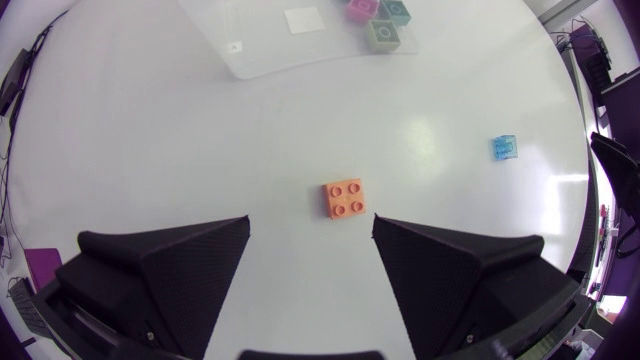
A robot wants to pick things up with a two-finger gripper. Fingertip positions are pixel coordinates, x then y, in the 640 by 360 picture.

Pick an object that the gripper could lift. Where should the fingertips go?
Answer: [[313, 203], [370, 193]]

